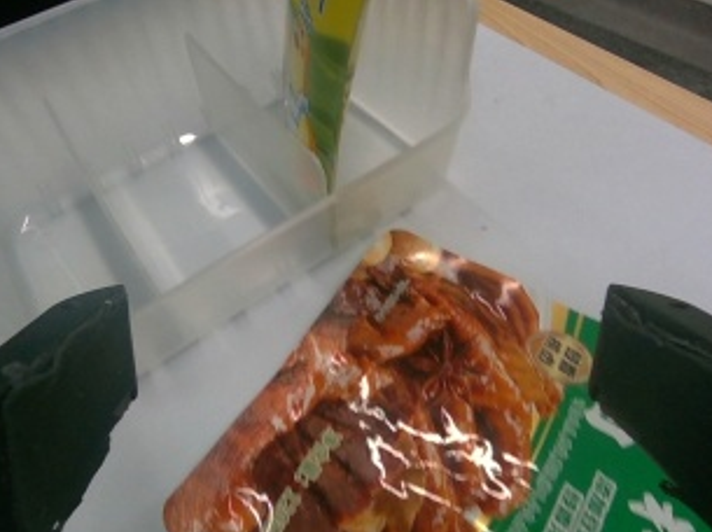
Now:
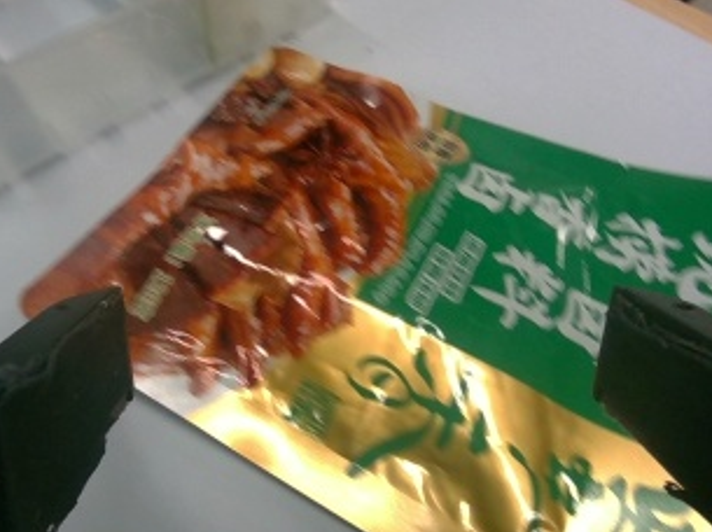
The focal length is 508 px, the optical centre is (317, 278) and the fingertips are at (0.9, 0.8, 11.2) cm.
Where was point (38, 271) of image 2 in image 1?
[180, 479]
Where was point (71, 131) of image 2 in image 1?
[205, 321]
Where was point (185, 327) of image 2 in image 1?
out of view
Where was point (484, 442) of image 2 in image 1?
out of view
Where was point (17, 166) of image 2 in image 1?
[160, 356]
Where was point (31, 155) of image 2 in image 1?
[172, 346]
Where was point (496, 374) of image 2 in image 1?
out of view
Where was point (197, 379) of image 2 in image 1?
out of view
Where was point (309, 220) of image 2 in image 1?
[432, 444]
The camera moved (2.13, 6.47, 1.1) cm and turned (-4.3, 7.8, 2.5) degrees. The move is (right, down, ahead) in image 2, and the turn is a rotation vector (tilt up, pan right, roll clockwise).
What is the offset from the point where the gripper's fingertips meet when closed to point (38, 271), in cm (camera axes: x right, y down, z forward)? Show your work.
Match in image 1: (180, 479)
Lens distortion: small
Corrected for the turn = (180, 479) rotated by (4.3, -7.8, -2.5) degrees = (116, 451)
Disparity in y = 451 − 271 = 180 px
Pixels from centre = 451 − 278 = 173 px
Depth = (focal length × move down − pixels from centre × move ahead) / disparity = (508 × 6.47 − 173 × 1.1) / 180 = (3286.76 − 190.3) / 180 = 3096.46 / 180 = 17.2 cm
Right of the camera = (x − centre x) × depth / focal length = (38 − 317) × 17.2 / 508 = -9.4 cm
Down from the camera = (y − centre y) × depth / focal length = (271 − 278) × 17.2 / 508 = -0.2 cm
Offset = (right, down, depth) − fingertips = (-9.4, -0.2, 17.2) − (0.9, 0.8, 11.2) = (-10.3, -1.0, 6.0) cm
Between the fingers? no
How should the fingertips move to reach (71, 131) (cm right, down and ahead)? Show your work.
Match in image 1: (205, 321)
Lens distortion: small
Corrected for the turn = (205, 321) rotated by (4.3, -7.8, -2.5) degrees = (132, 290)
Disparity in y = 290 − 131 = 159 px
Pixels from centre = 290 − 278 = 12 px
Depth = (focal length × move down − pixels from centre × move ahead) / disparity = (508 × 6.47 − 12 × 1.1) / 159 = (3286.76 − 13.2) / 159 = 3273.56 / 159 = 20.6 cm
Right of the camera = (x − centre x) × depth / focal length = (71 − 317) × 20.6 / 508 = -10.0 cm
Down from the camera = (y − centre y) × depth / focal length = (131 − 278) × 20.6 / 508 = -6.0 cm
Offset = (right, down, depth) − fingertips = (-10.0, -6.0, 20.6) − (0.9, 0.8, 11.2) = (-10.9, -6.8, 9.4) cm
Between the fingers? no
